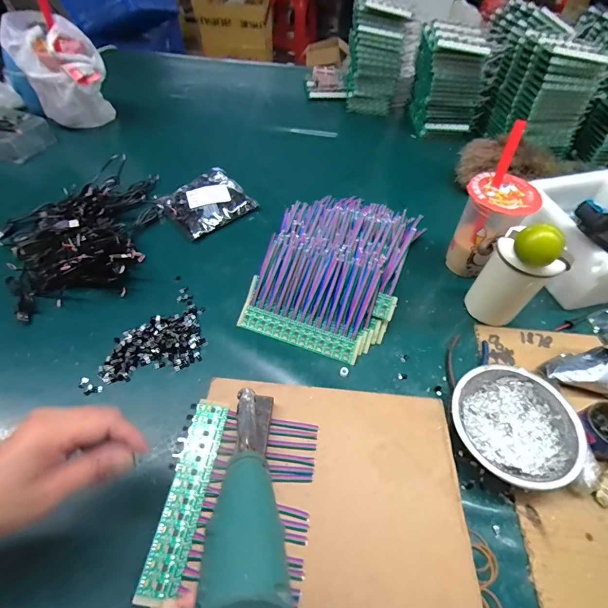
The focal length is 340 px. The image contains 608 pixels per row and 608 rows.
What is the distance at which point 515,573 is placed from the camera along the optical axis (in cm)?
31.7

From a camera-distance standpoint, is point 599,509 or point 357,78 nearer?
point 599,509

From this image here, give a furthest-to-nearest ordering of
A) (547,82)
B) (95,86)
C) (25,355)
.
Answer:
(95,86)
(547,82)
(25,355)

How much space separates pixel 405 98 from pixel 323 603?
0.979 m

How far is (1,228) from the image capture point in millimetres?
533

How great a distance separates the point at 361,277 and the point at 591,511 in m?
0.344

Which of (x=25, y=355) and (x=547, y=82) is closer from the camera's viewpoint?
(x=25, y=355)

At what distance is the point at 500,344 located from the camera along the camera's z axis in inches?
18.26

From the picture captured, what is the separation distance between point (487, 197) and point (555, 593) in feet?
1.368

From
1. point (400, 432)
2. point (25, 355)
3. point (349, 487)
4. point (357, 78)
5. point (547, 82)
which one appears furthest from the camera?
point (357, 78)

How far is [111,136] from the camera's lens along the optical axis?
2.394 ft

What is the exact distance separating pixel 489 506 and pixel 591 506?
103 millimetres

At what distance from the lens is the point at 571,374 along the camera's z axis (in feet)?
1.371

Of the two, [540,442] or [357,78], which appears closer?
[540,442]

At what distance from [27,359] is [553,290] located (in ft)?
2.359

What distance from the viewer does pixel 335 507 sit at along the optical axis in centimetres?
31.3

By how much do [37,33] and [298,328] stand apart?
0.720 m

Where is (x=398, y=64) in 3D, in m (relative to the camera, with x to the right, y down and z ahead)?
(0.209, -0.532, 0.760)

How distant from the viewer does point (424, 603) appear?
276 millimetres

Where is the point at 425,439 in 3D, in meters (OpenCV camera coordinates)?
(0.126, 0.141, 0.355)

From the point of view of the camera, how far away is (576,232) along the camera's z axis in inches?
18.27

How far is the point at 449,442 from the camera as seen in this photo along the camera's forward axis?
0.353 m

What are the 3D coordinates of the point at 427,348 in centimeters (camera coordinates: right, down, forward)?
(16.6, 6.0, 45.9)
